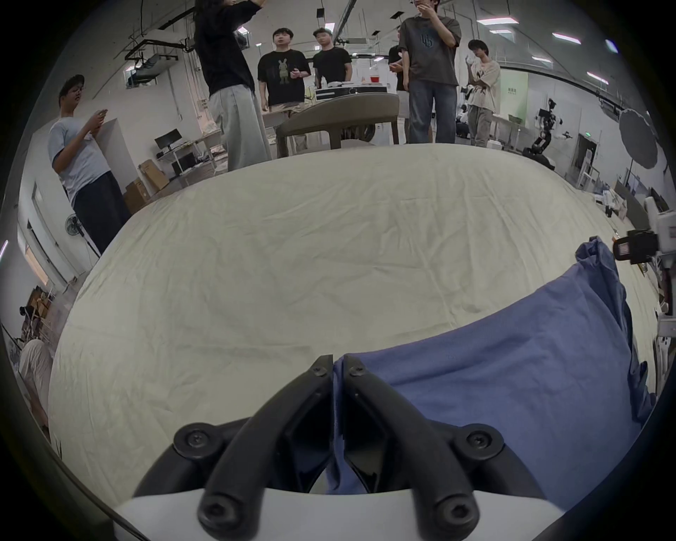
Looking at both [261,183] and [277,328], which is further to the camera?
[261,183]

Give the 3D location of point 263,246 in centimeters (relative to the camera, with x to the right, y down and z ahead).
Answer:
(-10.1, -3.3, 25.3)

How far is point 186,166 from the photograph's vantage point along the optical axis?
377.4 centimetres

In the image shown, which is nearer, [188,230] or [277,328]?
[277,328]

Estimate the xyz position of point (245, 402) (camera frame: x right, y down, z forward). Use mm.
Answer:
(-76, 106, 128)

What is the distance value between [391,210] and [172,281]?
0.344m

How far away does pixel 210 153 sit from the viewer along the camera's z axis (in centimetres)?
137.1

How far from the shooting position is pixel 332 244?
0.240m

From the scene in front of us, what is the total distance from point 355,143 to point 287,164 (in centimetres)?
81.2

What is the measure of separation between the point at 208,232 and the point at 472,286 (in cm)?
39.7

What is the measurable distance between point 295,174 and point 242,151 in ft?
2.138

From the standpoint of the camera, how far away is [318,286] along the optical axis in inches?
7.87

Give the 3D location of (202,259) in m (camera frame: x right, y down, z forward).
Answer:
(-0.202, -0.017, 0.251)

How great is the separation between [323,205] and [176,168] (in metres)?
5.932

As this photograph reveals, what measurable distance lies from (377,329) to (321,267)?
92 millimetres

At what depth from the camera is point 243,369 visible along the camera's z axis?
14.7 cm

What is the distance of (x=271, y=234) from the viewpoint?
0.879 ft

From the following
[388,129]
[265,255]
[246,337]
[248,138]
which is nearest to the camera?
[246,337]

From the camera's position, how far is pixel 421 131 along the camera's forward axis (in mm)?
1267

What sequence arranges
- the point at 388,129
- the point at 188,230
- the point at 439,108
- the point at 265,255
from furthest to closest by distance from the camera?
the point at 388,129, the point at 439,108, the point at 188,230, the point at 265,255

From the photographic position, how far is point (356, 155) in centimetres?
49.2

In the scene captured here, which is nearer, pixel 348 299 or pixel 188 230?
pixel 348 299

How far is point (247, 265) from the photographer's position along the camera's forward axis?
0.232 m
